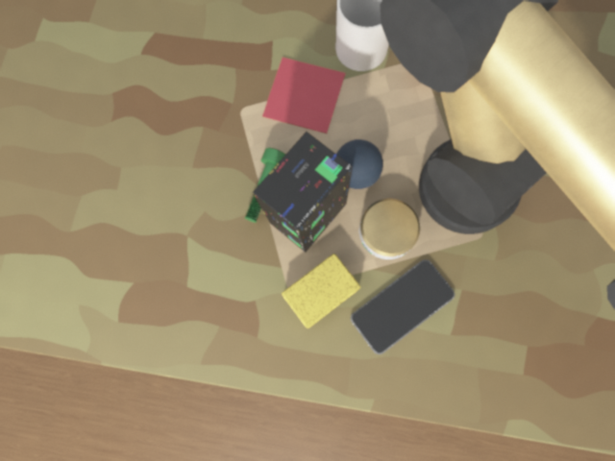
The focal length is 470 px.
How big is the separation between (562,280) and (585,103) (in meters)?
0.360

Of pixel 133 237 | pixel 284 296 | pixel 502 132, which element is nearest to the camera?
pixel 502 132

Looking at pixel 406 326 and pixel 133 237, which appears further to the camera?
pixel 133 237

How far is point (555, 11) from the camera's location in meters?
0.755

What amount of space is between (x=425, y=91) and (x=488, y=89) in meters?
0.328

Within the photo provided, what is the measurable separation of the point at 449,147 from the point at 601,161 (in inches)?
7.61

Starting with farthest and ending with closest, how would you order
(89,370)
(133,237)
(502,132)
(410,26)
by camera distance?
1. (89,370)
2. (133,237)
3. (502,132)
4. (410,26)

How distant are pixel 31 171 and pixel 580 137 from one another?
75.2 cm

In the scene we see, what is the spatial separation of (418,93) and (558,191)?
25.8 centimetres

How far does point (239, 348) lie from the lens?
67.1 cm

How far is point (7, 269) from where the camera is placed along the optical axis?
709mm

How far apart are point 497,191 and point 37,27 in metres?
0.780

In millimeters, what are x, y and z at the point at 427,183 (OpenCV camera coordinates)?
(172, -67, 670)

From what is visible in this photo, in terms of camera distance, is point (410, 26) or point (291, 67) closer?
point (410, 26)

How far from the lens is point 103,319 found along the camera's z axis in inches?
27.07

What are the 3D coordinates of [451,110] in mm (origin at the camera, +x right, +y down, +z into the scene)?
(154, -128, 500)

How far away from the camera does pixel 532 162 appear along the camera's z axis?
540 mm

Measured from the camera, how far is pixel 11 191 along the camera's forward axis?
0.733m

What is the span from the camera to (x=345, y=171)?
53.4 centimetres

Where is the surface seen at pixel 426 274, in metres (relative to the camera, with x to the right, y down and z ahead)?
(0.171, 0.063, 0.672)

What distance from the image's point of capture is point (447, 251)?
0.686 meters

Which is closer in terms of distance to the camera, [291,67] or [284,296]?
[284,296]

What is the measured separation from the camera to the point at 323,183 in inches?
20.97
